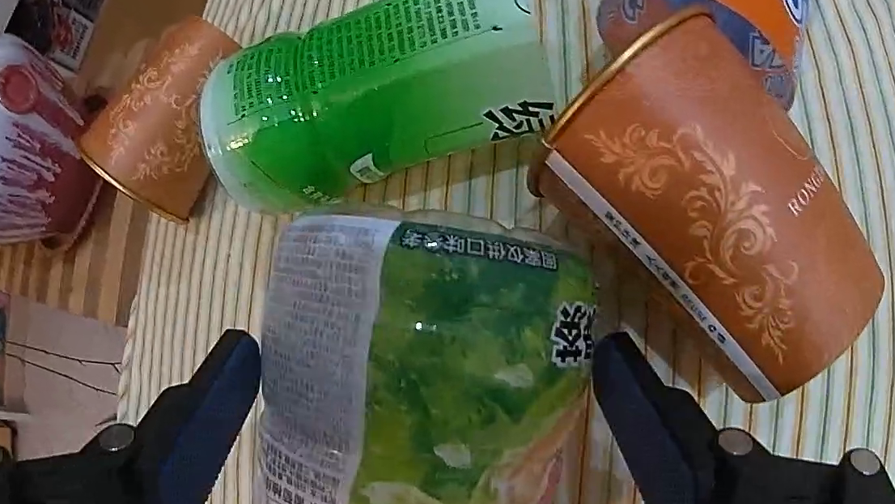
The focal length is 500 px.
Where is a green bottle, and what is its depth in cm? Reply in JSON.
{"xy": [432, 70], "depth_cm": 13.9}
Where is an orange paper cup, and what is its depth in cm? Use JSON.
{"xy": [675, 157], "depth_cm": 9.6}
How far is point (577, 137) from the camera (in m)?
0.108
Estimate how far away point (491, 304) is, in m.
0.092
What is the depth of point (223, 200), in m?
0.239
